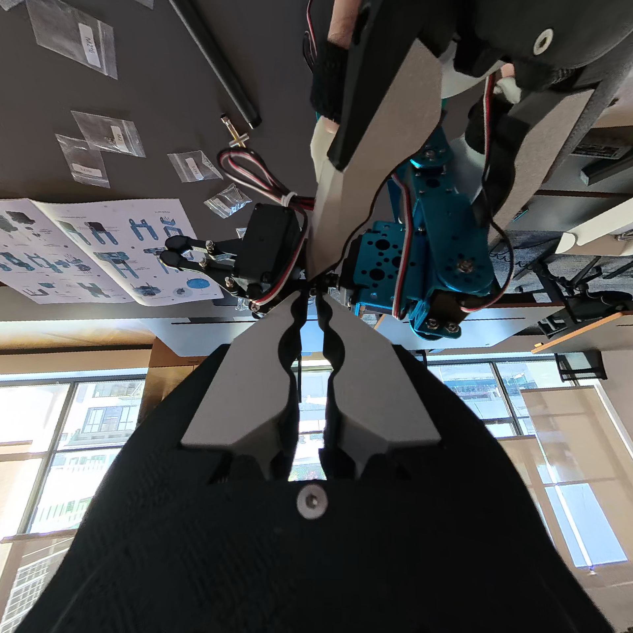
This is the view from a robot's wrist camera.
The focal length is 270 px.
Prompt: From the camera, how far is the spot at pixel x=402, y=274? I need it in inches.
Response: Looks like 5.2 inches.

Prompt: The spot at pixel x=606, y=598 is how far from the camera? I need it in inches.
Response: Somewhere near 102.0 inches.

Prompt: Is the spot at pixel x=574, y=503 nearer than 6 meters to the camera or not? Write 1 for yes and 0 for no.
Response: 1

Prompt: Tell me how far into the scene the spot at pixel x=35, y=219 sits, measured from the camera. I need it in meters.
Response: Around 0.406 meters.

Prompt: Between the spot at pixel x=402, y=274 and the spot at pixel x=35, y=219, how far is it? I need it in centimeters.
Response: They're about 56.0 centimeters apart.

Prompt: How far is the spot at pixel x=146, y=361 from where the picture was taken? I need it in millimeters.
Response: That's 3273 millimeters.

